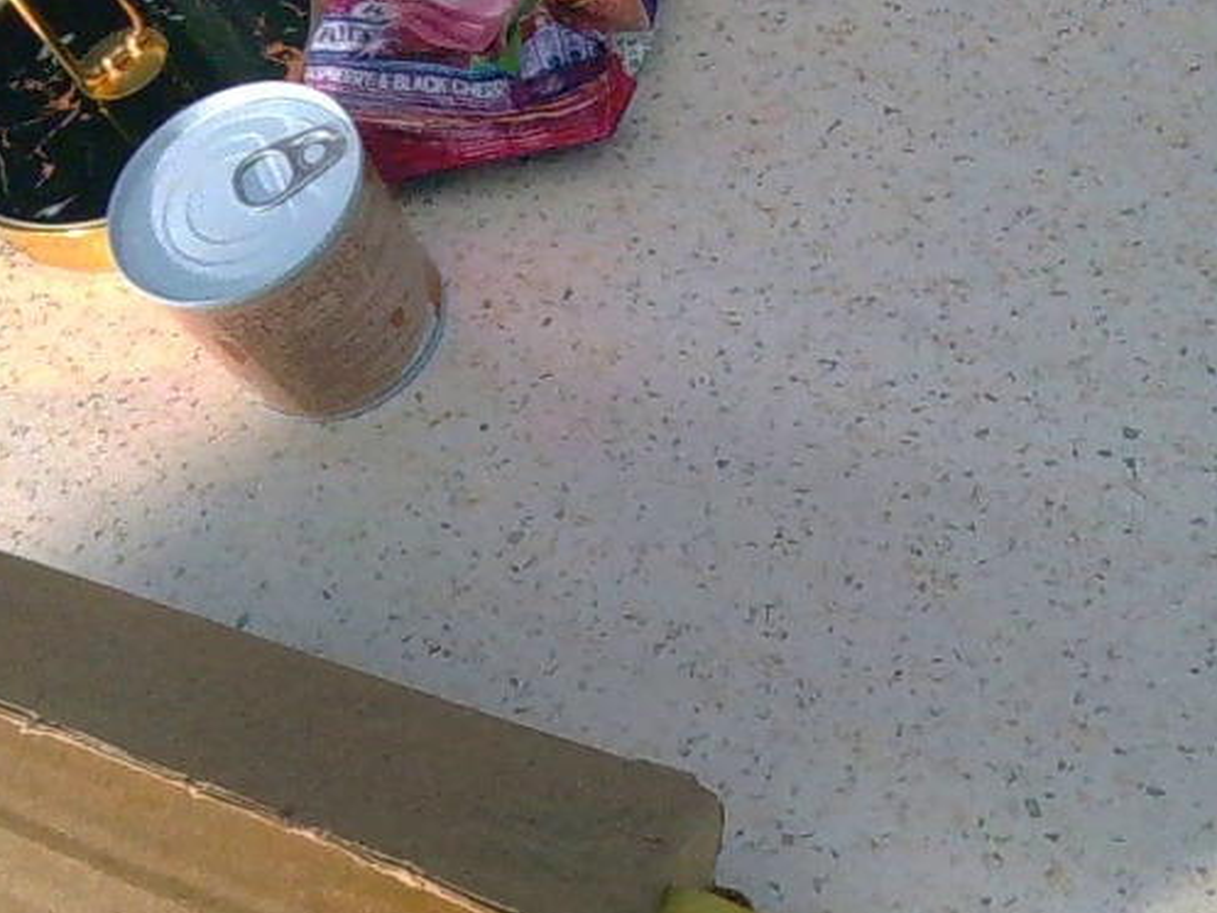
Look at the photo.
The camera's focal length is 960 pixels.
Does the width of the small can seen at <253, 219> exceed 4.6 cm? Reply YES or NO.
YES.
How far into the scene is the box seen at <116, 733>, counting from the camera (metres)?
~0.098 m.
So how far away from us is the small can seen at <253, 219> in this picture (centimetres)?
~25.6 cm.
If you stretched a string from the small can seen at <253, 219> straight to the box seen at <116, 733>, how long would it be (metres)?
~0.202 m.
